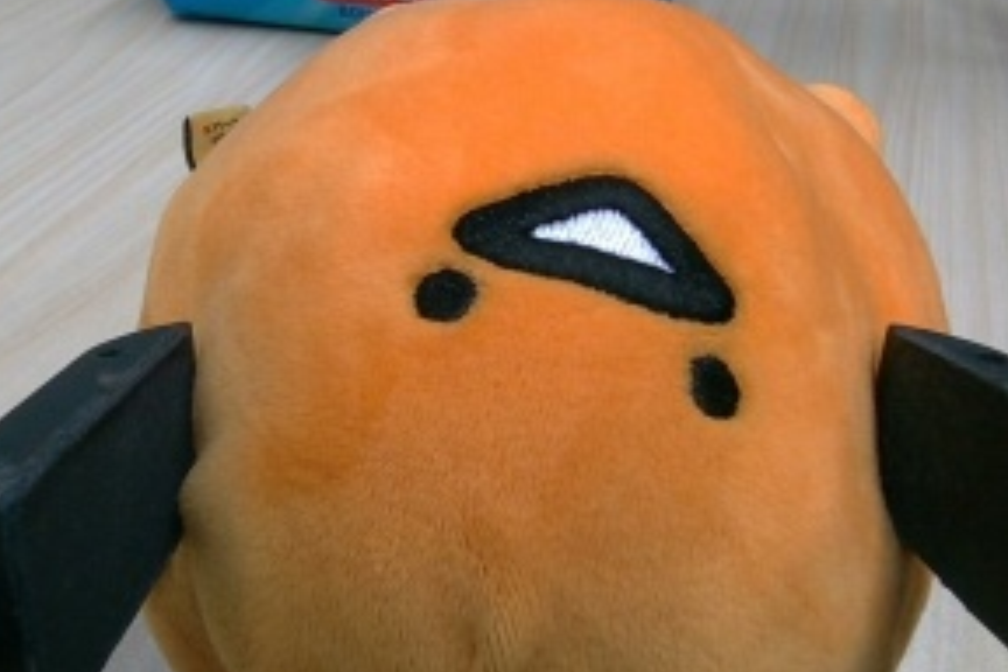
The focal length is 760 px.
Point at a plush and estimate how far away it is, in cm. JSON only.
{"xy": [512, 467], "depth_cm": 7.2}
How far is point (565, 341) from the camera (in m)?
0.075
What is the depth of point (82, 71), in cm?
28.6
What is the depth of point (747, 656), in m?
0.068
